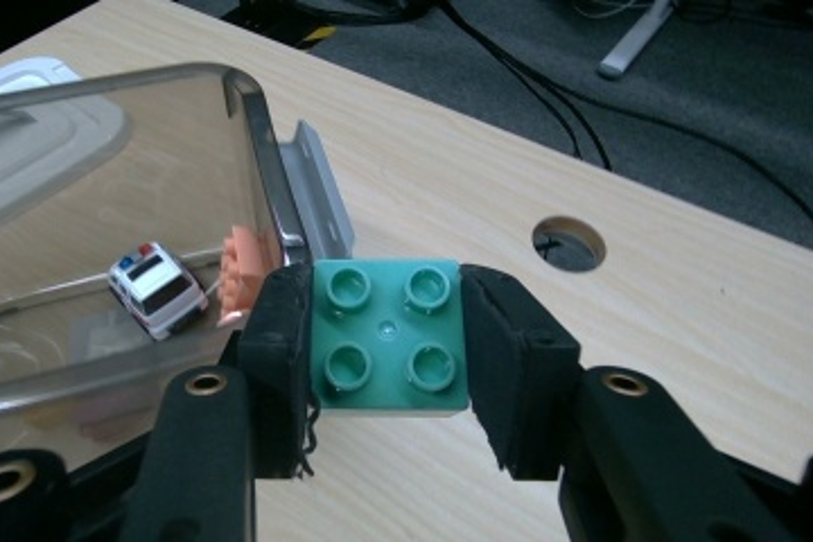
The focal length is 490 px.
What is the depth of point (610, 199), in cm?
36.2
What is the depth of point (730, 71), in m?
1.480
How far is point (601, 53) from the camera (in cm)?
154.5
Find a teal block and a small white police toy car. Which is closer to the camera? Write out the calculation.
Teal block: pixel (387, 360), depth ≈ 9.6 cm
Small white police toy car: pixel (154, 285), depth ≈ 27.4 cm
Comparison: 9.6 < 27.4
Closer to the camera: teal block
